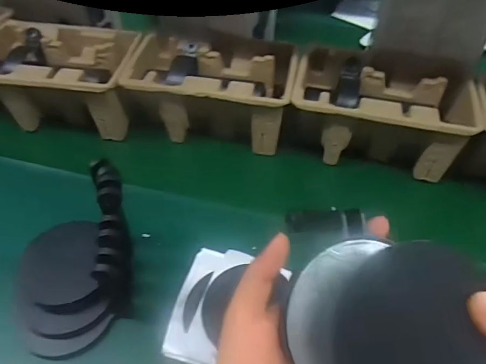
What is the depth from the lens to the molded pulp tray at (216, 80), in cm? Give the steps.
Edge pixels: (121, 75), (289, 101)
Physical size parallel to the image plane ≈ 25.0 cm
Size in pixels = √((289 - 121)² + (101 - 75)²) = 170 px
Focal length ≈ 400 px
Distance from the camera = focal length × physical size / size in pixels = 400 × 25.0 / 170 = 58.8 cm
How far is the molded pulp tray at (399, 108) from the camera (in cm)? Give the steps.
Edge pixels: (290, 97), (482, 131)
Physical size parallel to the image plane ≈ 27.1 cm
Size in pixels = √((482 - 290)² + (131 - 97)²) = 195 px
Distance from the camera = focal length × physical size / size in pixels = 400 × 27.1 / 195 = 55.6 cm
